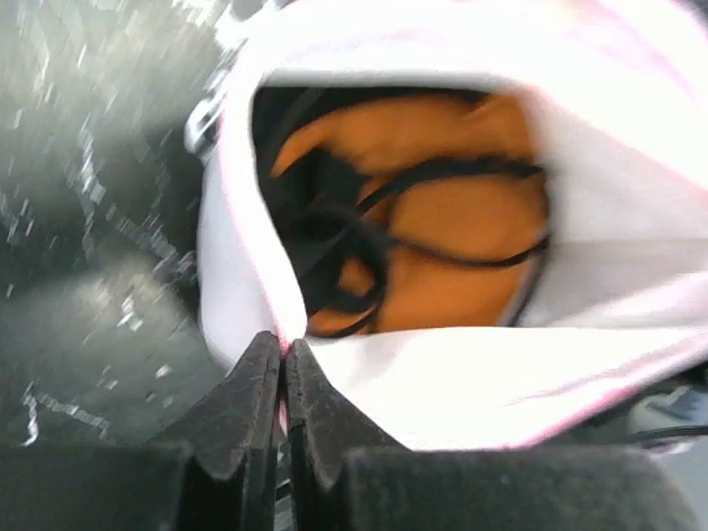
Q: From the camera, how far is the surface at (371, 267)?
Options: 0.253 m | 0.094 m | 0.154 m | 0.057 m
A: 0.253 m
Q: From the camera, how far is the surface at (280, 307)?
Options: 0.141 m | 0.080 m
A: 0.141 m
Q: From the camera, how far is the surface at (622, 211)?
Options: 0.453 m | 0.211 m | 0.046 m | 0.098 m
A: 0.211 m
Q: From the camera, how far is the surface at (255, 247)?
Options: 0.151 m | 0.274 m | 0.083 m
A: 0.151 m
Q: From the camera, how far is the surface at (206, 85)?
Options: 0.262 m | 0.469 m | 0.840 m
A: 0.262 m
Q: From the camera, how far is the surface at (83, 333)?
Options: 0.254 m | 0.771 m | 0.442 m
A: 0.254 m
